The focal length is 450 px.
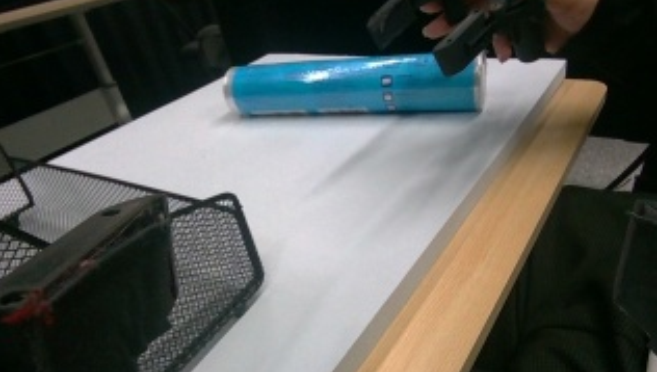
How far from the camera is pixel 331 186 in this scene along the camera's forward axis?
0.389 meters

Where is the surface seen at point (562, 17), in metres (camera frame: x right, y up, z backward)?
(0.189, 0.136, -0.356)

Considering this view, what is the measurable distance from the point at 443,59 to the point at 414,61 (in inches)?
7.44

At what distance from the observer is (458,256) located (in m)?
0.308

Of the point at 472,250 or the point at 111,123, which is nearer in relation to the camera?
the point at 472,250

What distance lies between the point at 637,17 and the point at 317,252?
325 mm

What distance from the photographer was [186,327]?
246mm

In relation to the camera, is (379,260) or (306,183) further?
(306,183)

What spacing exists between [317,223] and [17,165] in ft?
0.942

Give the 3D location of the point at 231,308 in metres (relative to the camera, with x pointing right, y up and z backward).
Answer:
(-0.057, -0.074, -0.270)

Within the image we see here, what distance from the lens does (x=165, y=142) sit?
1.817 ft

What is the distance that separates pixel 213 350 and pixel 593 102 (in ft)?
1.482

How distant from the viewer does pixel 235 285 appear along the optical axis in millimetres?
278

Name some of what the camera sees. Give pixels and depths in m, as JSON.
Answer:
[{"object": "basket", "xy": [15, 206], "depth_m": 0.437}, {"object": "tube", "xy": [354, 82], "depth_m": 0.486}]

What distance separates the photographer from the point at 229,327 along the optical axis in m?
0.268

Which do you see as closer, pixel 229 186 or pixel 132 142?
pixel 229 186

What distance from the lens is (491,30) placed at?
0.283 meters

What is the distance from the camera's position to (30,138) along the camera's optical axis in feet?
4.957
